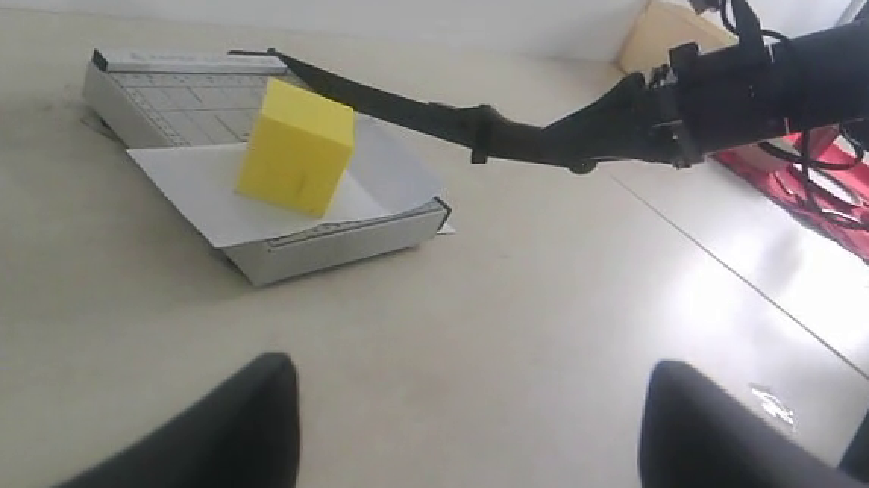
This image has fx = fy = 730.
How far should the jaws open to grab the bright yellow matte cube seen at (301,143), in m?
0.062m
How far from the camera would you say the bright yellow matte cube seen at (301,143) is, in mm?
466mm
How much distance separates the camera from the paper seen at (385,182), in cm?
57.3cm
